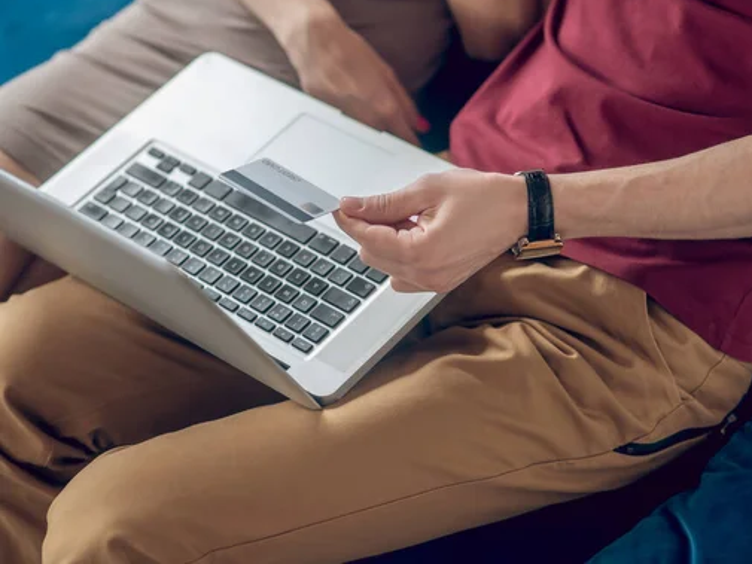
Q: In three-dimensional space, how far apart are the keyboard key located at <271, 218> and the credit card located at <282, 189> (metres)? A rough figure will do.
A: 0.1
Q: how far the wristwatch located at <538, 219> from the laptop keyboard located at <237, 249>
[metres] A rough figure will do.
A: 0.3
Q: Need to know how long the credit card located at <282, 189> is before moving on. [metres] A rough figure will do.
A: 0.1
